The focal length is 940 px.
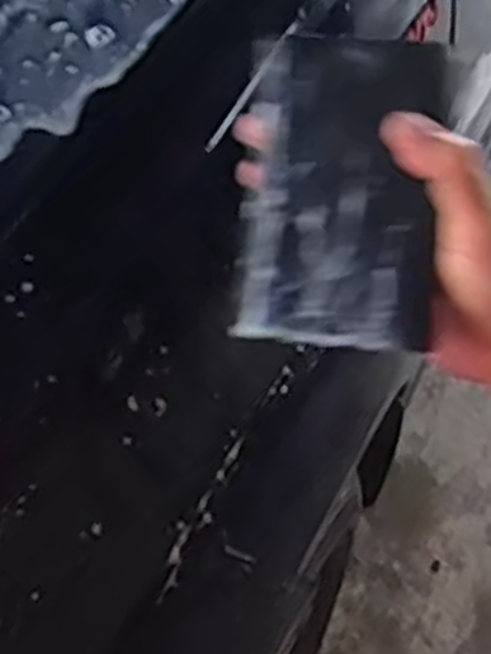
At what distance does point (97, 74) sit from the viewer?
21.09 inches

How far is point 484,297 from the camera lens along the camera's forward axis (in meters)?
0.404

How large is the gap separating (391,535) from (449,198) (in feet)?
4.831

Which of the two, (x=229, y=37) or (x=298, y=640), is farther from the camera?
(x=298, y=640)

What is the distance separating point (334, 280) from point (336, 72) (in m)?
0.093

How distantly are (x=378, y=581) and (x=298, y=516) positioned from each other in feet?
2.670

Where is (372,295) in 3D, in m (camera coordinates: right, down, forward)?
(0.055, -0.014, 0.401)

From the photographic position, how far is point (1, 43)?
0.539 meters

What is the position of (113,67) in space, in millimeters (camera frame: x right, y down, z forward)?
(-76, -150, 537)

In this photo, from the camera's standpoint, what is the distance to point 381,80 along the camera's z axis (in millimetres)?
405

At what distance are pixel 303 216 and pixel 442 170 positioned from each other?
0.062 metres

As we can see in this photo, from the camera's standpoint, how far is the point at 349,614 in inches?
66.01

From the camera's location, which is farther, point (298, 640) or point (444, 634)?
point (444, 634)

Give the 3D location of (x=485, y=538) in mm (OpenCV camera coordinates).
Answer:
(460, 401, 1796)

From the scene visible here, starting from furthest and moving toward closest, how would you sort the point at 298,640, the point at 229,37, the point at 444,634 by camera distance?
the point at 444,634
the point at 298,640
the point at 229,37

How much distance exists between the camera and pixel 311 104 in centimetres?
40.9

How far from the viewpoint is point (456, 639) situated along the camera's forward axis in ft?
5.503

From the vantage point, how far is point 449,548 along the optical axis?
1785 mm

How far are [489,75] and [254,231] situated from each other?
217.7 centimetres

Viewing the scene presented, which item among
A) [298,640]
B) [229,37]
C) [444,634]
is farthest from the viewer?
[444,634]

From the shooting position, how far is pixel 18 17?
55.1cm

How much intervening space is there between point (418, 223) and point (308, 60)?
89mm
